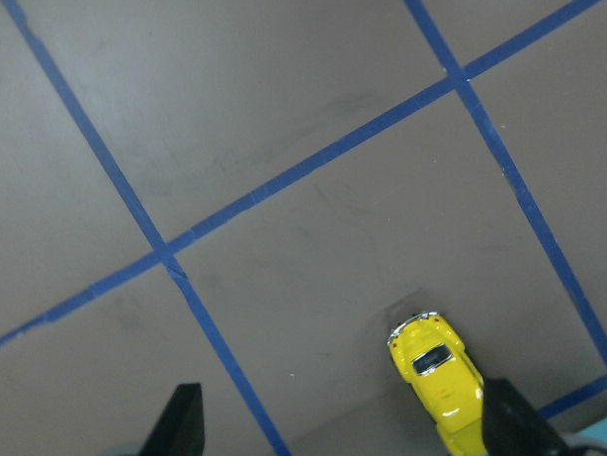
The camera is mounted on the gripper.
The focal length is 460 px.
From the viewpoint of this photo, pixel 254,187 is 0.33 meters away.
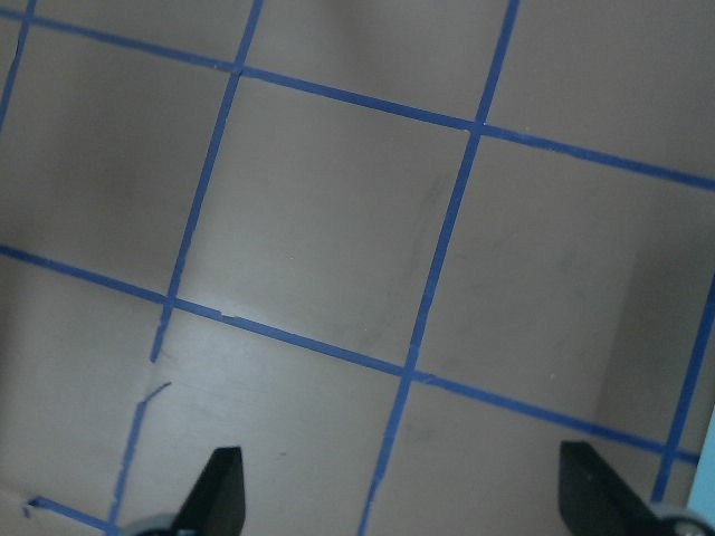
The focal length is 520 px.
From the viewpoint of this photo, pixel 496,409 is 0.48 meters away.
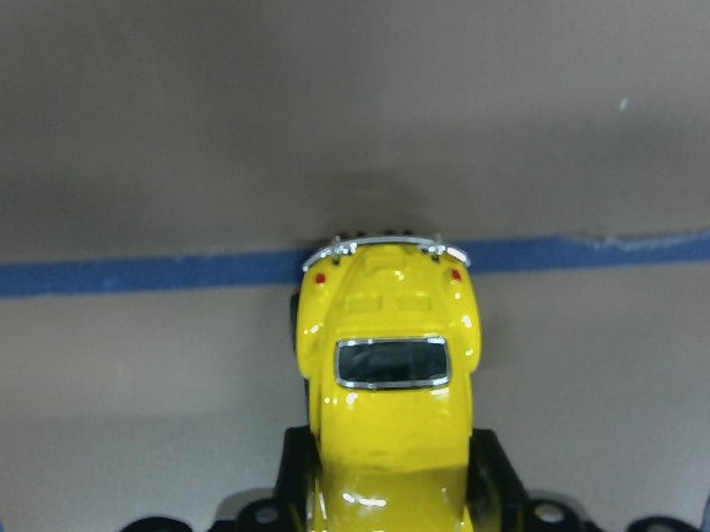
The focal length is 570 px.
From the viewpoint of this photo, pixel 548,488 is 0.19 meters away.
